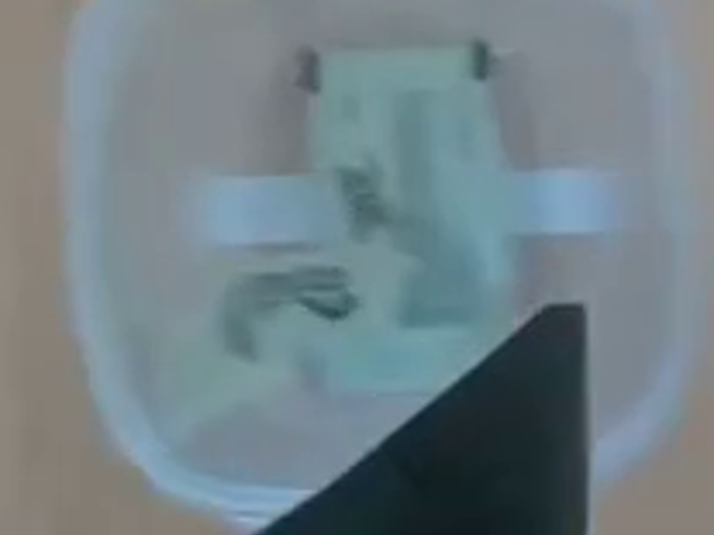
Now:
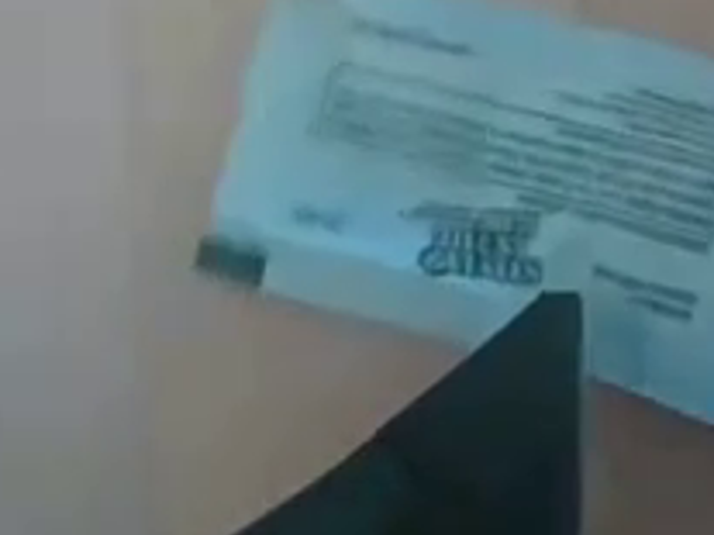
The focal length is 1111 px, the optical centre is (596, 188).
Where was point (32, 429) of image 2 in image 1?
out of view
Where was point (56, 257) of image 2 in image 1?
out of view
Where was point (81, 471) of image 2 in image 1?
out of view
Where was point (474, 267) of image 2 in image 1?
out of view
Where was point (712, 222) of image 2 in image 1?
out of view
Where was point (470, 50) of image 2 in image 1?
out of view
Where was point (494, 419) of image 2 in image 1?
on the gripper
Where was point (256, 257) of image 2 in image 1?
out of view
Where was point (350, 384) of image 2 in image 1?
out of view
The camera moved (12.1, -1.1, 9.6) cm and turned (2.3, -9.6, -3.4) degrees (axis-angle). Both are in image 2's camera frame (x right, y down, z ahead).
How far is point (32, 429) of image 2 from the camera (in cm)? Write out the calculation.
In image 1: out of view, so can't triangulate
Depth ≈ 11.1 cm
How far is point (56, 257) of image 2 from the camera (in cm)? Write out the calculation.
In image 1: out of view, so can't triangulate
Depth ≈ 11.4 cm
